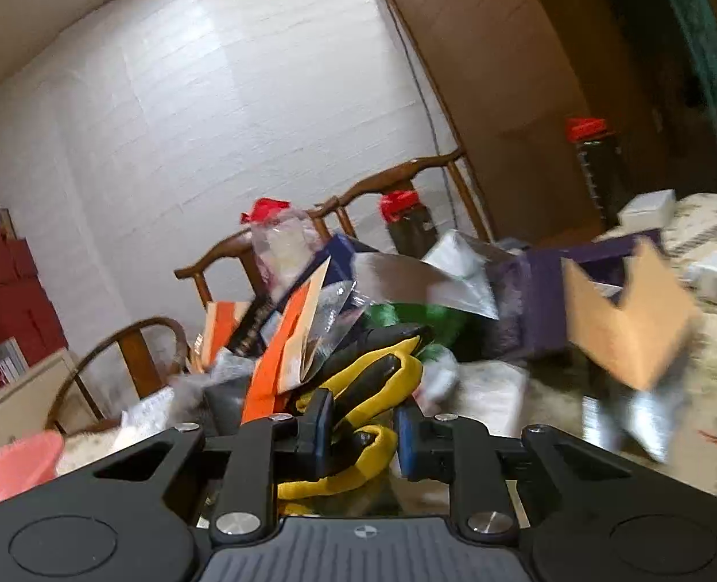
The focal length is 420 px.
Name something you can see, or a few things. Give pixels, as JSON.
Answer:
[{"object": "orange tag", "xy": [273, 364]}, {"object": "black-and-yellow work glove", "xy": [369, 383]}]

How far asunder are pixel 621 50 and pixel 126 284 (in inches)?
71.23

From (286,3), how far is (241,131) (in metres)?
0.544

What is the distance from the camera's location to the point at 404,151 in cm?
152.6

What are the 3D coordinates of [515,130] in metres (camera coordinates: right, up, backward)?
(0.435, 0.448, -1.082)

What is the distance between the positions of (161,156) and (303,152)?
0.541 metres

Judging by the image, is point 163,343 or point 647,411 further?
point 163,343

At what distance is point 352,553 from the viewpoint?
0.051 m

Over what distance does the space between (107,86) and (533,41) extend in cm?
152.8

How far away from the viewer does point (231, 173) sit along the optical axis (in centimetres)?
145.4

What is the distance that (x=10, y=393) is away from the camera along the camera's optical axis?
43.15 inches

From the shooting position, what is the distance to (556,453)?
0.245ft

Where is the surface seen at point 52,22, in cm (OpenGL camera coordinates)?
(-130.5, 113.9, -119.9)

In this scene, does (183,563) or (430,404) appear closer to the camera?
(183,563)

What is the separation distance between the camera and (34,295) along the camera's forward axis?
1455 mm

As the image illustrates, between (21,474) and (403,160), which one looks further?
(403,160)

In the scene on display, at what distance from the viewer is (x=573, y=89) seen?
734 mm

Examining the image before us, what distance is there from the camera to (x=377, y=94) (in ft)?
4.846
